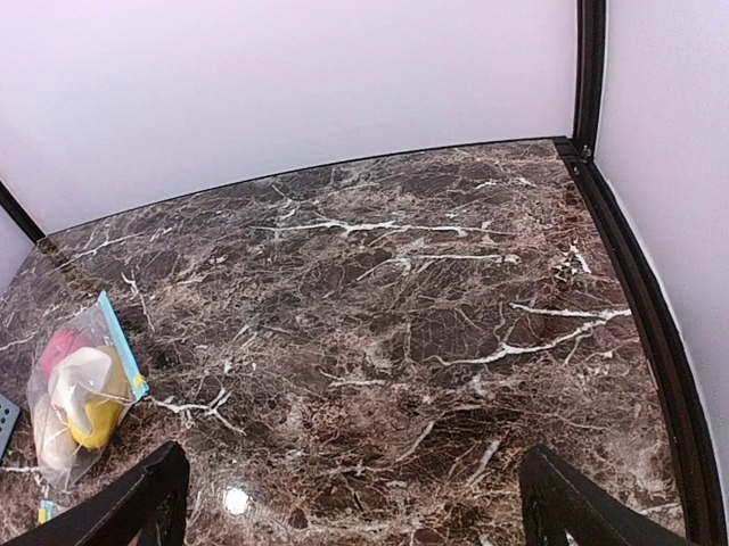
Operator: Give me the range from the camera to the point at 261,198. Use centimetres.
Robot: About 54.9 centimetres.
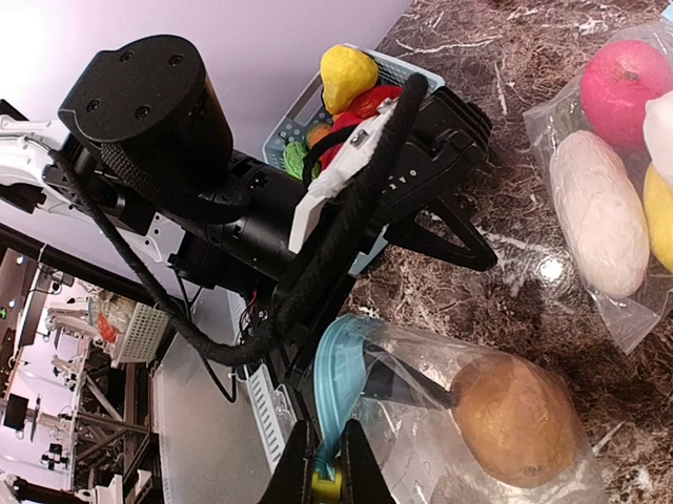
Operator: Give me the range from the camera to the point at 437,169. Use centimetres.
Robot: About 10.4 centimetres.
